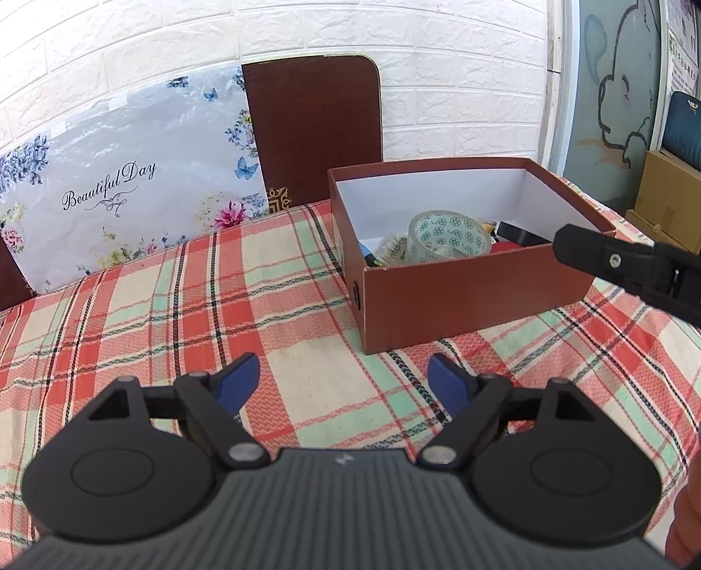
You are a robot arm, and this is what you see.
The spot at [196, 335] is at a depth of 31.1 cm.
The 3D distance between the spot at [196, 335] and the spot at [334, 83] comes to 39.1 cm.
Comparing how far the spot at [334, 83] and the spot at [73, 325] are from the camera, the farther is the spot at [334, 83].
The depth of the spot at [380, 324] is 26.2 cm.
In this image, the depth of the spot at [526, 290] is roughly 26.8 cm.
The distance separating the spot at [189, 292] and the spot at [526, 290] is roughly 36.4 cm.
